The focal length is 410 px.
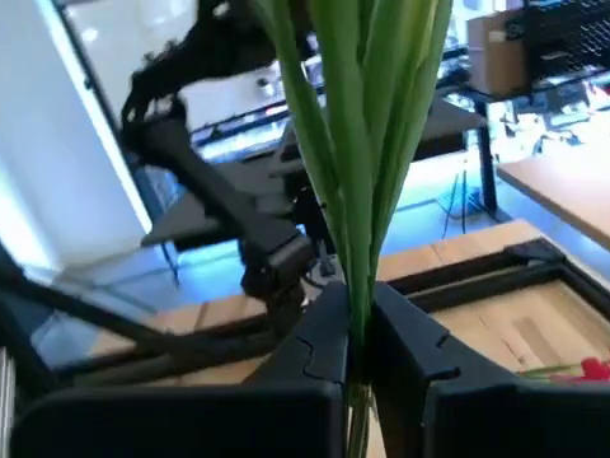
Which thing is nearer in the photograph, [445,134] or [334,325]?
[334,325]

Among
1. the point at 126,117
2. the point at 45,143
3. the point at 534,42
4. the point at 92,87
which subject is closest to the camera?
the point at 126,117

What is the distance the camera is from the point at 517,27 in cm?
186.7

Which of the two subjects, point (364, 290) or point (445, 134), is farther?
point (445, 134)

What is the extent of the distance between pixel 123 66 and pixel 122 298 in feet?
4.728

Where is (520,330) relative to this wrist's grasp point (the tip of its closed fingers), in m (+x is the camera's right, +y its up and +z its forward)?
(0.238, -0.100, 0.363)

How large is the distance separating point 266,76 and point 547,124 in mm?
2101

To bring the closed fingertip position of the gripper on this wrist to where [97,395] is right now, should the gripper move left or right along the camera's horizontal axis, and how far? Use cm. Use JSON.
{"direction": "left", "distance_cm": 3.3}

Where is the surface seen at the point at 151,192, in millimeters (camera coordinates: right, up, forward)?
(-1142, 271, 3143)

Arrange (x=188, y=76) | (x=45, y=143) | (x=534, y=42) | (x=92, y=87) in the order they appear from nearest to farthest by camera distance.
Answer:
(x=188, y=76) → (x=534, y=42) → (x=92, y=87) → (x=45, y=143)

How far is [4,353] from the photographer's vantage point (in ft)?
1.786

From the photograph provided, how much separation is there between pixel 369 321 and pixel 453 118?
2.913 ft

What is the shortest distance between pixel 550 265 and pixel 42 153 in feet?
10.748

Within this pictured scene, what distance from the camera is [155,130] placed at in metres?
0.556

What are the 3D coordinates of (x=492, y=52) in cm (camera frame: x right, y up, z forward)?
(90.8, 85.3, 195.2)

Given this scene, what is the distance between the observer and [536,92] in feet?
6.271

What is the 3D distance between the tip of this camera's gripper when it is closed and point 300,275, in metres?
0.433

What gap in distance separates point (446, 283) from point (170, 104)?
0.446 m

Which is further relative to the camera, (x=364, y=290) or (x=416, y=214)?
(x=416, y=214)

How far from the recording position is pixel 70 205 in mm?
3107

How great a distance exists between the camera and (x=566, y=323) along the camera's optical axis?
1.506ft

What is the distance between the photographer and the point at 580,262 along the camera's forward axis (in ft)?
1.727

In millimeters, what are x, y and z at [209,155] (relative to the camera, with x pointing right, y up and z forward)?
(-653, 500, 2862)

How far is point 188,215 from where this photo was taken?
1.006 meters

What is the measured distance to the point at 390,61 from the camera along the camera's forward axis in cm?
8.0

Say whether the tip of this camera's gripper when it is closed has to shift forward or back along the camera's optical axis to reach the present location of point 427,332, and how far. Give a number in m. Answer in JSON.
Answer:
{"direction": "back", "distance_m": 0.034}

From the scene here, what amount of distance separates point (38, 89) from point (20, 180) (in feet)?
2.146
